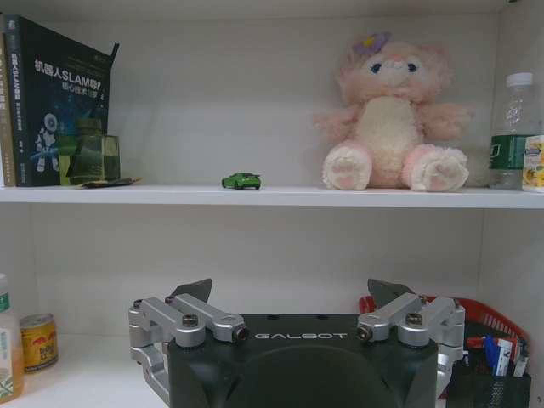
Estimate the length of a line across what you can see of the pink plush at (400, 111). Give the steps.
True size: about 20.3 cm
Edges: (338, 110), (469, 113)
Apparent size = sqrt((469 - 338)^2 + (113 - 110)^2) = 131 px
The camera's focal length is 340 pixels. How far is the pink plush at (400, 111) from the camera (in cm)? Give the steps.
Depth = focal length * true size / apparent size = 340 * 20.3 / 131 = 52.7 cm
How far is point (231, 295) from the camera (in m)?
0.723
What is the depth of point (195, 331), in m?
0.121
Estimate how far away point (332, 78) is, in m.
0.652
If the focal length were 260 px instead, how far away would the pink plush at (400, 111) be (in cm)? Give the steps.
Depth = focal length * true size / apparent size = 260 * 20.3 / 131 = 40.3 cm
